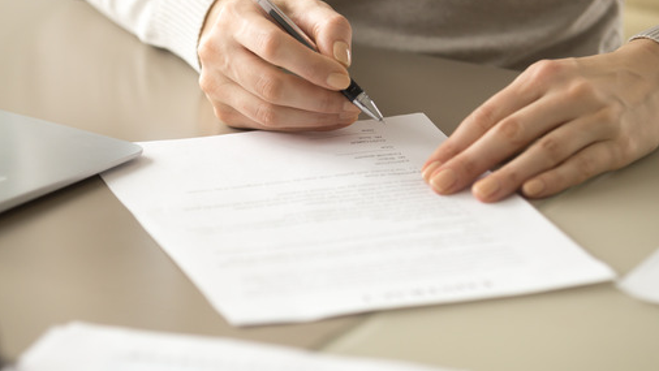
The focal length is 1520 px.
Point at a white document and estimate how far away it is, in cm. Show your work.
Pixel: (337, 224)
Edge pixels: (115, 193), (611, 271)
Size in the image = sqrt((611 - 115)**2 + (271 - 193)**2) = 502 px
Real size ~ 27.9 cm
Distance from the camera = focal length * real size / size in the image = 1520 * 27.9 / 502 = 84.5 cm
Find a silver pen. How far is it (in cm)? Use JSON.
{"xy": [292, 30], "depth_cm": 99.8}
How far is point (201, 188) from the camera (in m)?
0.886
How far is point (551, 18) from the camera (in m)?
1.283
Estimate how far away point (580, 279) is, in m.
0.801
